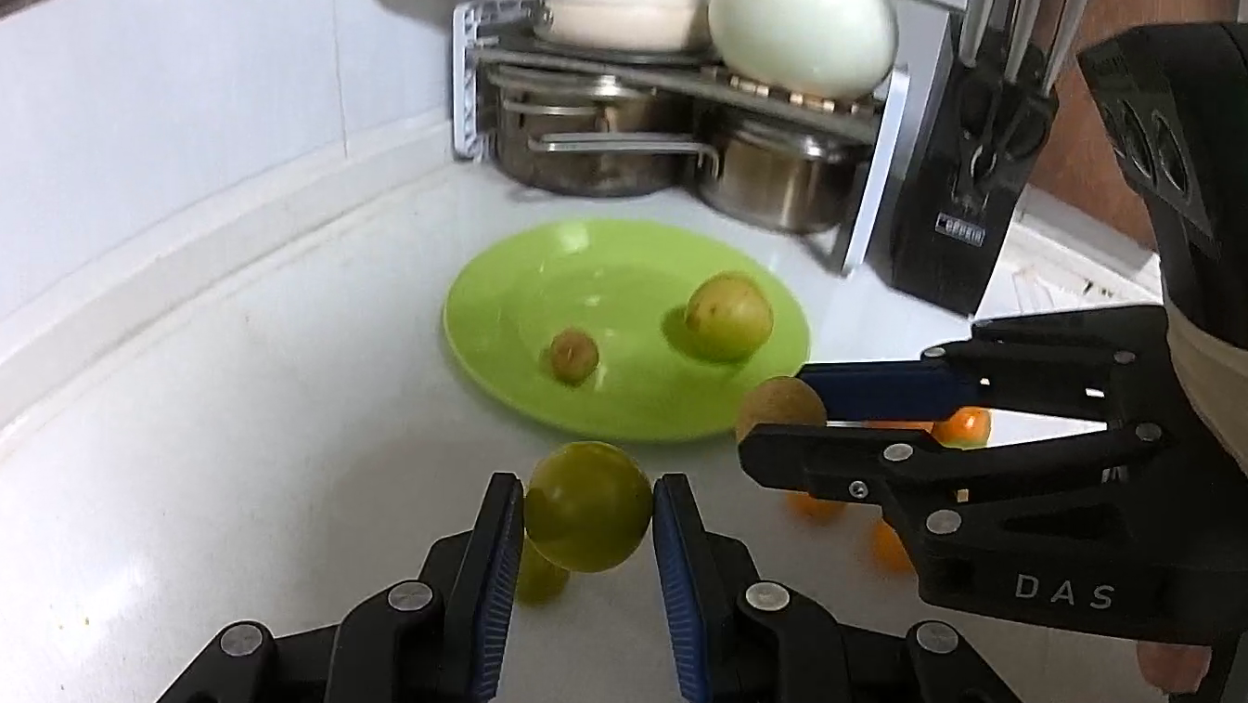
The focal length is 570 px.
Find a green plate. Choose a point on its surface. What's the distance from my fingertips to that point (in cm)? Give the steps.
Where the fingertips would meet: pixel (586, 493), depth ~ 13.1 cm
Green plate: pixel (622, 281), depth ~ 39.0 cm
Ahead = object depth - fingertip depth = 39.0 - 13.1 = 25.9 cm
Right of the fingertips ~ 2.4 cm
Down from the fingertips ~ -7.8 cm
Total distance = sqrt(ahead**2 + right**2 + down**2) = sqrt(25.9**2 + 2.4**2 + (-7.8)**2) = 27.2 cm
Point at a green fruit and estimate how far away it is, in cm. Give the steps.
Pixel: (585, 512)
Opposite edges: (588, 442), (588, 572)
Size in the image = 572 - 442 = 130 px
Real size ~ 2.9 cm
Depth = focal length * real size / size in the image = 570 * 2.9 / 130 = 12.7 cm
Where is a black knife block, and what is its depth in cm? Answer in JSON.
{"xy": [988, 126], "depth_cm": 30.4}
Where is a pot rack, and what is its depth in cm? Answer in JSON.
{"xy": [874, 123], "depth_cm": 36.0}
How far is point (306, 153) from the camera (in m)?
0.421
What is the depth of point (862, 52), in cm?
33.8
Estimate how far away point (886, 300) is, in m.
0.410
